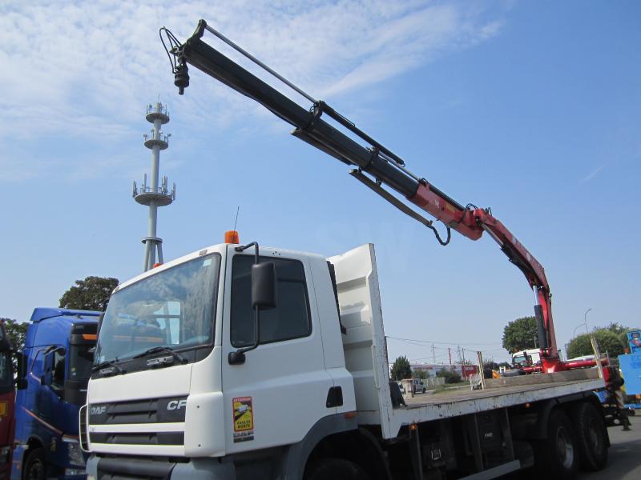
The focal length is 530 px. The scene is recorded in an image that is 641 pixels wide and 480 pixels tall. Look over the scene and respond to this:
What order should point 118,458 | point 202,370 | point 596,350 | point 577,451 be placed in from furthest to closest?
point 596,350, point 577,451, point 118,458, point 202,370

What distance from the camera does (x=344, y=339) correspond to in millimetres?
4891

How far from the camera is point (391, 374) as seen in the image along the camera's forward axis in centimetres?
507

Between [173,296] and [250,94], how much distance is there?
2893mm

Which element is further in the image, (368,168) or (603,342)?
(603,342)

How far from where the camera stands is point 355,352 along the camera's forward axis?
4820 mm

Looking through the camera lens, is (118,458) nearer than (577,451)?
Yes

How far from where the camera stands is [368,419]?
14.9 feet

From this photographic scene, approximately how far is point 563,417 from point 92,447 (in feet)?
20.0

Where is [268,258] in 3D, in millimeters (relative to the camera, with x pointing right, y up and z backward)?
(-427, -153, -4312)

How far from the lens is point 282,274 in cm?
434

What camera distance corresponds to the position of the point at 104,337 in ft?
16.3

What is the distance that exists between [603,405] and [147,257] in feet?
104

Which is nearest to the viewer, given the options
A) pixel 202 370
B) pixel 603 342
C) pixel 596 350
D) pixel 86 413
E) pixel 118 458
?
pixel 202 370

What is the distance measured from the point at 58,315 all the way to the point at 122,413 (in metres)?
5.09

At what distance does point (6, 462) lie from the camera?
20.4 ft

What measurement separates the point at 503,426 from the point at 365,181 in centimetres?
380

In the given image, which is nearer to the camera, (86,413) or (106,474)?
(106,474)

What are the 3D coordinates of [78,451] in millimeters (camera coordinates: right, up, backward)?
(-3244, -2846, -7121)

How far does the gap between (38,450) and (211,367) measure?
230 inches

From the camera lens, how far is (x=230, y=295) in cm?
383

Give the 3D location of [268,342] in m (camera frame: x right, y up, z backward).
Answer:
(-0.39, -0.77, -3.98)

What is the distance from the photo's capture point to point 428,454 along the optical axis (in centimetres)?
510
